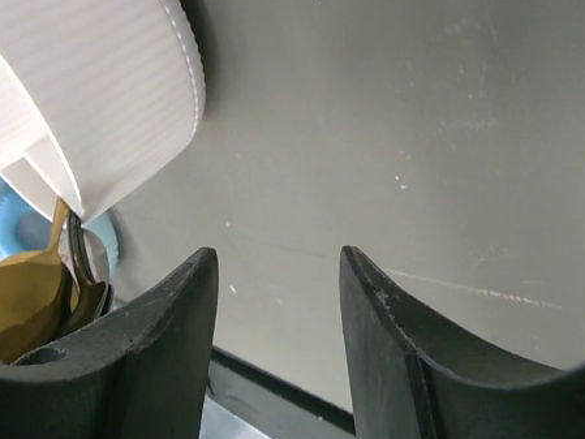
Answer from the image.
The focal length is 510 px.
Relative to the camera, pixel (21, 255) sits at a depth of 20.3 cm.
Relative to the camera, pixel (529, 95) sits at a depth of 16.1 cm.
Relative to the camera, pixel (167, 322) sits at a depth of 9.0 cm.
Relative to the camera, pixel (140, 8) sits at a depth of 20.5 cm.
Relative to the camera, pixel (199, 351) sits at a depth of 11.6 cm.
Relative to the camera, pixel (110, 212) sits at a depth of 52.9 cm.
